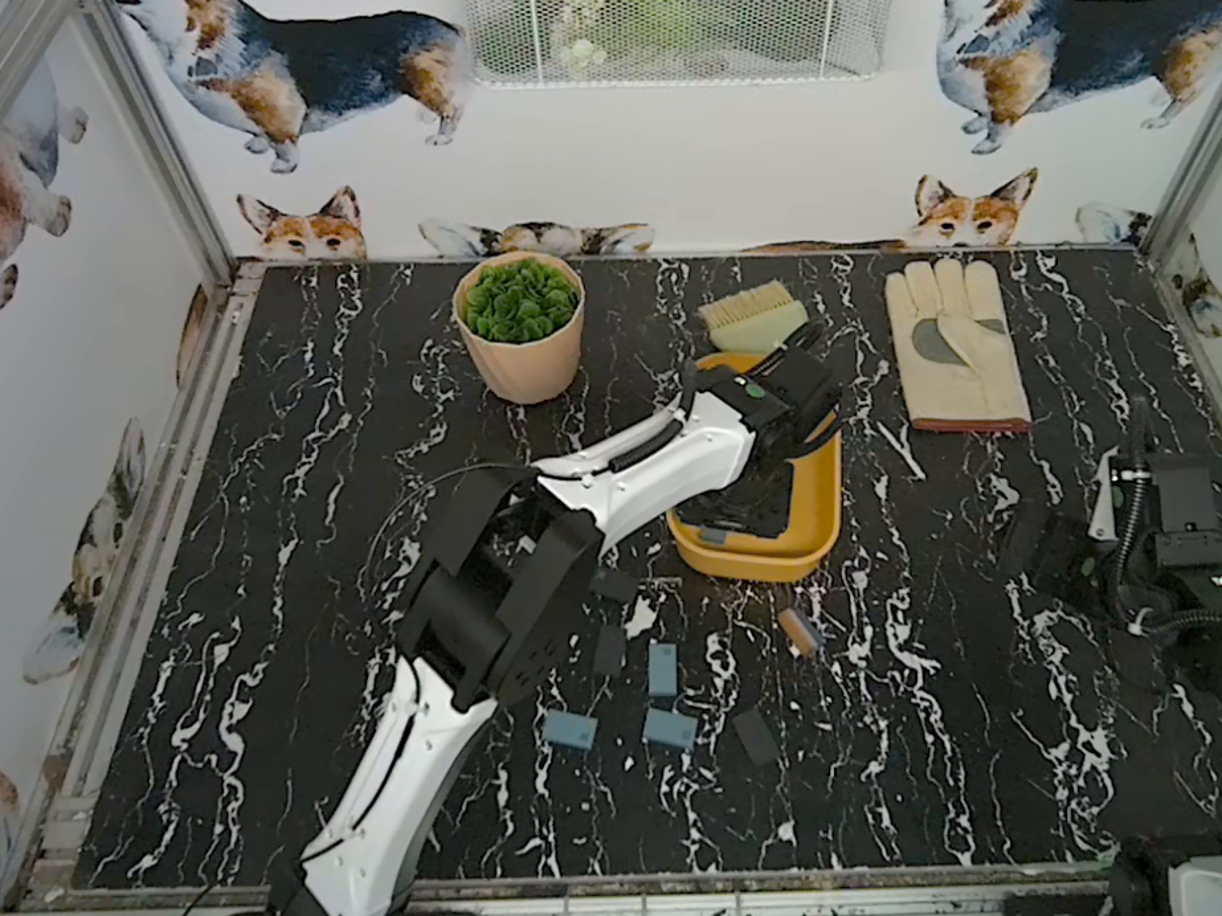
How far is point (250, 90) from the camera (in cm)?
107.9
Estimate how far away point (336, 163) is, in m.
1.16
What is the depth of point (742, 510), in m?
0.85
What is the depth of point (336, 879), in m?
0.64
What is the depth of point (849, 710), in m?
0.88
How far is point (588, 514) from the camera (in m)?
0.58
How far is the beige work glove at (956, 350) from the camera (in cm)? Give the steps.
Physical size ≈ 12.9 cm
Edge pixels: (902, 360), (1010, 339)
Size in the image = √((1010 - 902)² + (360 - 339)²) = 110 px
Focal length ≈ 990 px
Distance from the camera = focal length × physical size / size in the image = 990 × 12.9 / 110 = 116.1 cm
